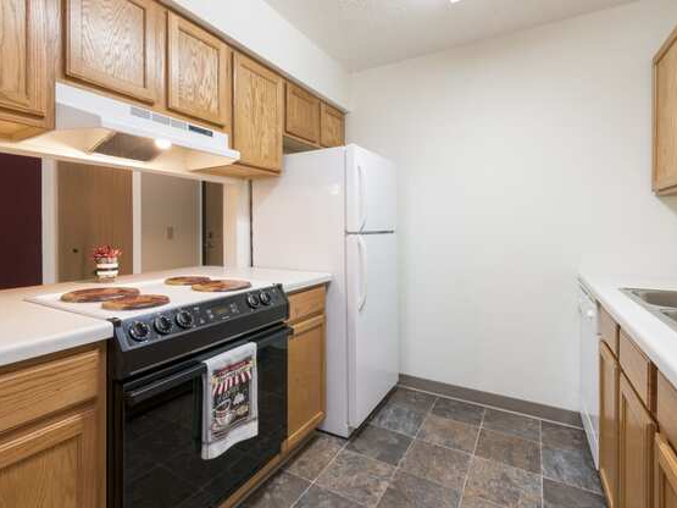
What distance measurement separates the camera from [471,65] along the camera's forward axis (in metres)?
2.44

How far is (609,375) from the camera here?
4.69 ft

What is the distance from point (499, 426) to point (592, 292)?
100 centimetres

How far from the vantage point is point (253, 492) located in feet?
5.21

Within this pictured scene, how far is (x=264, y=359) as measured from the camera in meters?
1.51

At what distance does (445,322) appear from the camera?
2.58m

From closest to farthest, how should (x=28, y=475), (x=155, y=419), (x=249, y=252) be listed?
(x=28, y=475) < (x=155, y=419) < (x=249, y=252)

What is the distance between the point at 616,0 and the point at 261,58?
188 centimetres

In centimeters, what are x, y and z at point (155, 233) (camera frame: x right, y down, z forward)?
(-114, -13, 226)

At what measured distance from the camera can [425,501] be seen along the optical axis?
5.23 feet

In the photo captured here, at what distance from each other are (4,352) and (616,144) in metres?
2.72

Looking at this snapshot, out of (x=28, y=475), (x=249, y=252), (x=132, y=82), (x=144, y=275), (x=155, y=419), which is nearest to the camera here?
(x=28, y=475)

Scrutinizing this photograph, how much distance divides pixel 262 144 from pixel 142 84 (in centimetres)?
71

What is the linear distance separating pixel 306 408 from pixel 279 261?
2.73 ft

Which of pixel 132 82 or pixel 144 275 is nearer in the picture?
pixel 132 82

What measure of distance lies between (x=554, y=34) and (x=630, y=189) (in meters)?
0.98

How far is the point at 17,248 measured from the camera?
2.06 meters

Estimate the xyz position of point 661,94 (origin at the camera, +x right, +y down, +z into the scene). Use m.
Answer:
(1.57, -0.78, 1.92)

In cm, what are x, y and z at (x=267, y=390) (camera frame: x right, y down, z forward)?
(-30, 57, 155)

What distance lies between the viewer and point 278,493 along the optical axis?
1.60m

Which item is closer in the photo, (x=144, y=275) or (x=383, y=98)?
(x=144, y=275)

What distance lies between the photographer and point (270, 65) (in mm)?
2052
